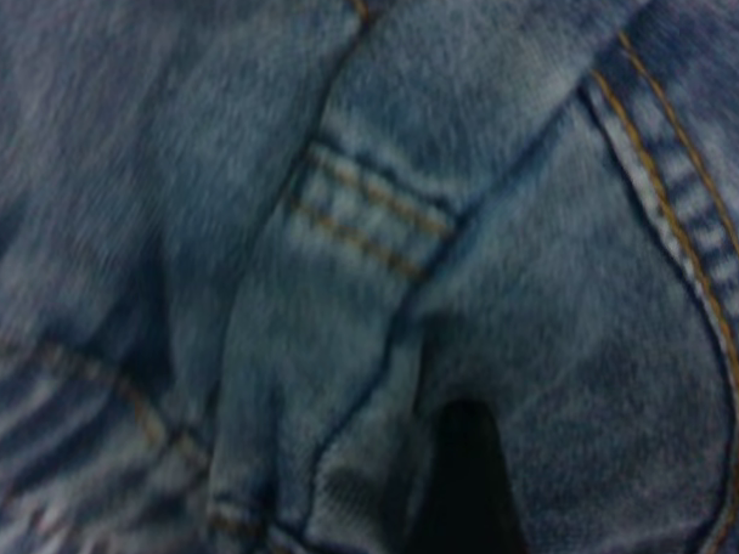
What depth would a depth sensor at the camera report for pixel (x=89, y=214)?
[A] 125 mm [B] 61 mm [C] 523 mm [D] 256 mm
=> A
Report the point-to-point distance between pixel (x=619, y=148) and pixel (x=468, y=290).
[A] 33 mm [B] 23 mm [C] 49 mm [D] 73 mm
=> A
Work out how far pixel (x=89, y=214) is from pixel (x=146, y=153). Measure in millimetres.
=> 14 mm
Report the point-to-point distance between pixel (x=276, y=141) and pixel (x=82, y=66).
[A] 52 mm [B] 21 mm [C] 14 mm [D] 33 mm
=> D
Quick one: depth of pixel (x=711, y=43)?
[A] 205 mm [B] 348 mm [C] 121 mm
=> C
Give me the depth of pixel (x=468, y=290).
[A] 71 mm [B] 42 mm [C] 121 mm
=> C
